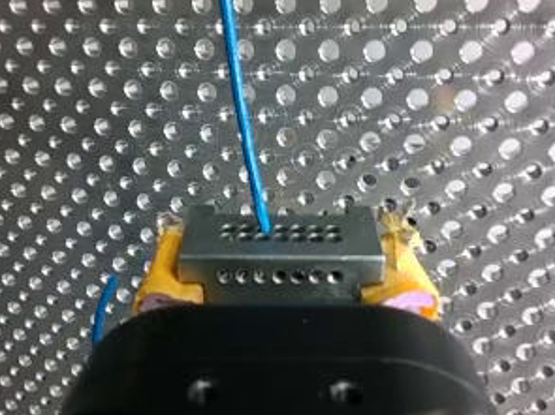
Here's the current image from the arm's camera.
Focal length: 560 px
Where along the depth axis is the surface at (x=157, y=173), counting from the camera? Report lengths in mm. about 302 millimetres
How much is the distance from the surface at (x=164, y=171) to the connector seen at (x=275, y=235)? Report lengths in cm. about 18.8 centimetres
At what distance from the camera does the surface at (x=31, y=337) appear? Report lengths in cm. about 36.8 centimetres
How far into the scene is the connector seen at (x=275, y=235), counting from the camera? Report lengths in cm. about 12.4 centimetres
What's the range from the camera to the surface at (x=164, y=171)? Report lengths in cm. about 30.1 centimetres
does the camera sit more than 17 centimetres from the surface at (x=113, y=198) yes
